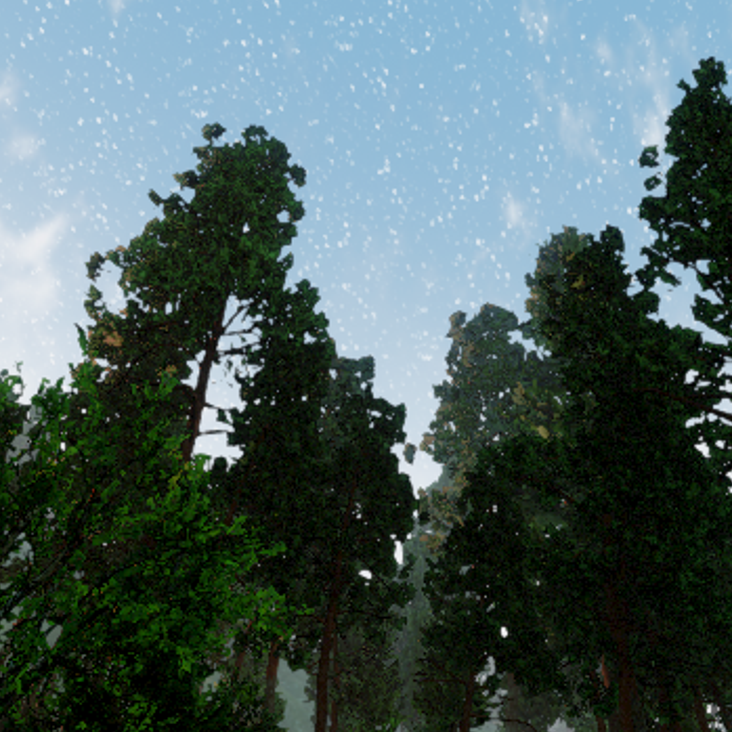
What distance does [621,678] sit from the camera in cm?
3007

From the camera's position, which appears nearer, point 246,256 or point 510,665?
point 510,665

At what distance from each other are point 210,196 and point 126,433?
68.3 ft

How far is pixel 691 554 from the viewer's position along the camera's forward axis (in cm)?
2925

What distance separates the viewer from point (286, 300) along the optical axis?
47134 millimetres

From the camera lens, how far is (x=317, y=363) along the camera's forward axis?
4722cm

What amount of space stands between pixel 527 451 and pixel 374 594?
14242 millimetres

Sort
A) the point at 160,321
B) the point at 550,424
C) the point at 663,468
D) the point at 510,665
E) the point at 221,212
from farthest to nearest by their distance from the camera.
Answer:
the point at 550,424, the point at 221,212, the point at 160,321, the point at 510,665, the point at 663,468

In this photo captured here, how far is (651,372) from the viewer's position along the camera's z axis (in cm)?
3764

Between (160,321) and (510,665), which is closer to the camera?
(510,665)

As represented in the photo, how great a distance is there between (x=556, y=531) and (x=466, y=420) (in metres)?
41.2

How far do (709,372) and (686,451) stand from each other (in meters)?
7.51

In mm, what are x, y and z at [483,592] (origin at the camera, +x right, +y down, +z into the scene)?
(6565, 12718, 39220)

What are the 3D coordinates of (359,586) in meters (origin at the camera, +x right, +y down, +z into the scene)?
(-0.50, 13.78, 43.42)

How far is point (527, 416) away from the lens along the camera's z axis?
7302cm

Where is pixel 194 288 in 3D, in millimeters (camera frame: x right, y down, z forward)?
(-11782, -5366, 45049)

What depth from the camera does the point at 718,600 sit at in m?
31.3

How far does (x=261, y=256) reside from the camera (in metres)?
44.3

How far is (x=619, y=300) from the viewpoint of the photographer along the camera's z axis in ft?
141

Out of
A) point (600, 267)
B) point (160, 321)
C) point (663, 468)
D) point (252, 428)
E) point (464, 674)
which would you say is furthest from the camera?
point (464, 674)

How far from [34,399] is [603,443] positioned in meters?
30.3

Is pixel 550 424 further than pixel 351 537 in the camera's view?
Yes

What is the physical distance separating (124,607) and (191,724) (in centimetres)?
1118
